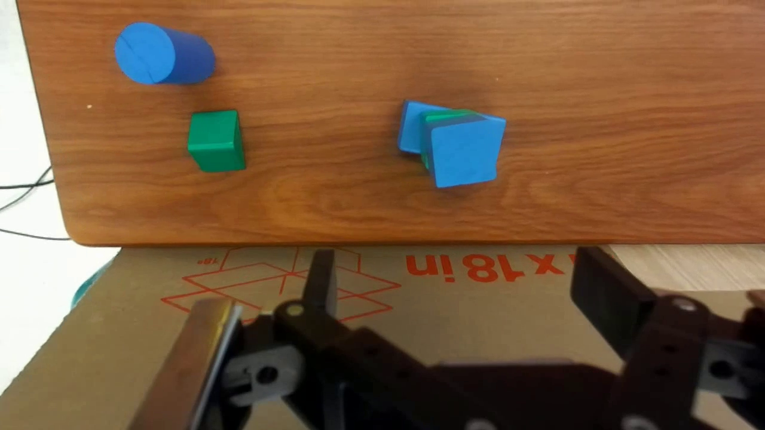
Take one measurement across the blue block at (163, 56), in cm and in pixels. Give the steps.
Physical size ≈ 2.8 cm
Endpoints: (157, 83), (171, 29)
Apparent size = √((171 - 157)² + (83 - 29)²) = 56 px
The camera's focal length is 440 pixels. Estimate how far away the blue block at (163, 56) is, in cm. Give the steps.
Depth = focal length · physical size / apparent size = 440 · 2.8 / 56 = 22.0 cm
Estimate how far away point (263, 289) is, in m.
0.30
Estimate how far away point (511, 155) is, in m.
0.30
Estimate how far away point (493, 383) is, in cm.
9.1
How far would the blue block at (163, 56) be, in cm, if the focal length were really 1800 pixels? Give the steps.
Depth = focal length · physical size / apparent size = 1800 · 2.8 / 56 = 90.0 cm
